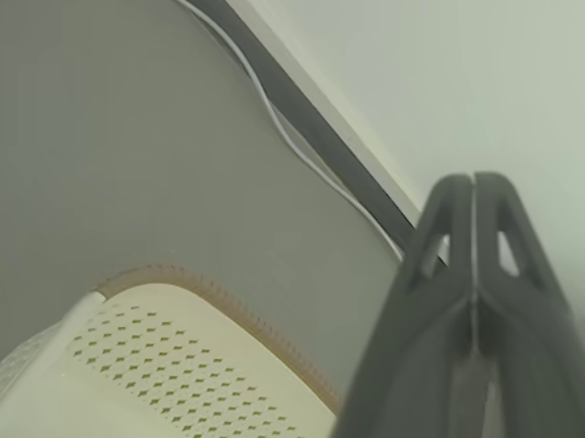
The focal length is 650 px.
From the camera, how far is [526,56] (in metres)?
0.668

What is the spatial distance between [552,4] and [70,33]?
473 mm

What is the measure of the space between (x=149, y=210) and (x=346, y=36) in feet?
0.934

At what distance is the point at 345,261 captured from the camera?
0.847 meters

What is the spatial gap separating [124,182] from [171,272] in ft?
0.748

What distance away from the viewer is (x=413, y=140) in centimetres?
81.1

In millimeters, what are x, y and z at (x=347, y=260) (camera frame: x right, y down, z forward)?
(73, 53, 853)

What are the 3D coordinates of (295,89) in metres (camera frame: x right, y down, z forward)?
(0.004, -0.160, 0.815)

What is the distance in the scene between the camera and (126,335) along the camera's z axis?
534 mm

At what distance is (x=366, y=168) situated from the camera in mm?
854

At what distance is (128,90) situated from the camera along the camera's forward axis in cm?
69.8

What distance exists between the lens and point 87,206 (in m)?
0.634

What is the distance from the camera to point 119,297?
1.515 feet

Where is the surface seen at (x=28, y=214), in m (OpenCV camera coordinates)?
(-0.204, -0.006, 0.596)

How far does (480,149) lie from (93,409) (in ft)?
1.595

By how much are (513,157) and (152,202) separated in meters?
0.408

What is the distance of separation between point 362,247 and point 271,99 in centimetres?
22.6

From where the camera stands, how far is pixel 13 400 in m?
0.358
